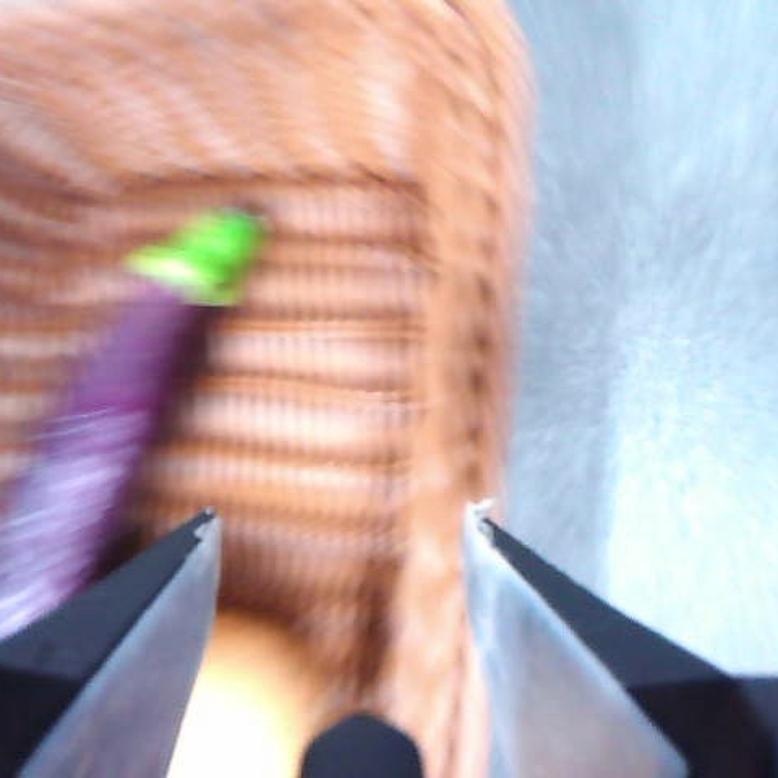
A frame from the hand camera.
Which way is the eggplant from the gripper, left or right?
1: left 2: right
1
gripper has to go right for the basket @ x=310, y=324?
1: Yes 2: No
2
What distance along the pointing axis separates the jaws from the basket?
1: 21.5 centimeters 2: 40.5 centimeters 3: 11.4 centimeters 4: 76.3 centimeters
3
